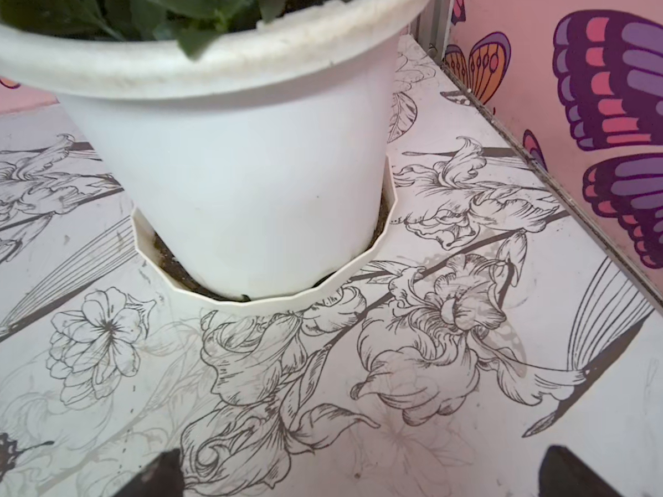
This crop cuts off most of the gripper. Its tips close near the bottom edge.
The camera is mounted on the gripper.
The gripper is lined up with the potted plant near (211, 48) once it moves 1.5 in left and 3.5 in up.
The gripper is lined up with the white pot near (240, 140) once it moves 1.6 in left and 2.6 in up.
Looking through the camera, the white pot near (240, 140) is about 4.8 in away.
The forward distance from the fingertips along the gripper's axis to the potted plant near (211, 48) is 1.5 in.
